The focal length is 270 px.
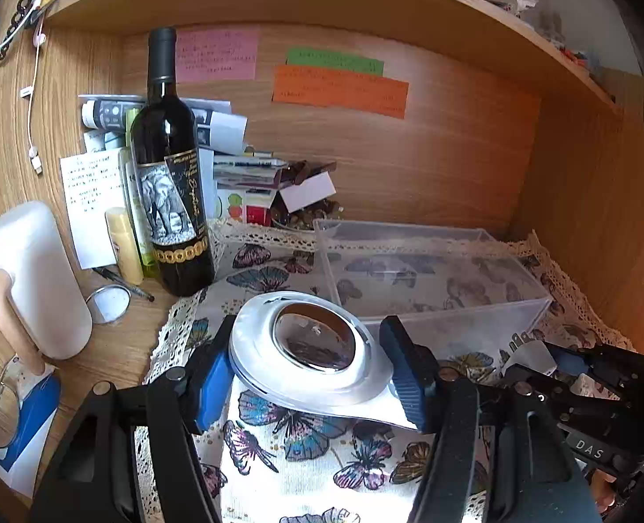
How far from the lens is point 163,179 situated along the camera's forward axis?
0.678ft

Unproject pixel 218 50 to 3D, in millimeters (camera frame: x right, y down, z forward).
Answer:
(-148, -307, 284)

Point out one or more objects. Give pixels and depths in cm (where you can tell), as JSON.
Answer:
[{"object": "glassy lens", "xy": [313, 342]}, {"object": "dark wine bottle", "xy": [172, 166], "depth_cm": 20.6}]

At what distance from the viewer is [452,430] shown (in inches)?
2.03

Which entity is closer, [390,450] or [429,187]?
[390,450]

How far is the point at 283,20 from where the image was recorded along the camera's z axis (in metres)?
0.26

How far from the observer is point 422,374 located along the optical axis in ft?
0.25

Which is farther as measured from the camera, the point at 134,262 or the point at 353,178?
the point at 353,178

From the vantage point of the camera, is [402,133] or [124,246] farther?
[402,133]

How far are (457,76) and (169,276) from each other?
1.706 ft

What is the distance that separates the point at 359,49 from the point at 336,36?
0.128 feet

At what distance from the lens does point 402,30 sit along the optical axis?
0.25m

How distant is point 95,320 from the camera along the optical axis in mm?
225

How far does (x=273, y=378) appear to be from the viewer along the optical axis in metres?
0.08

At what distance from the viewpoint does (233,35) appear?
27.3 centimetres

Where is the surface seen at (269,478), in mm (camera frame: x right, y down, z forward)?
(-34, 148, 137)

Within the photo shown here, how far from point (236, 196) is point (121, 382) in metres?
0.24

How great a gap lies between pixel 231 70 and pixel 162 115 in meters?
0.19
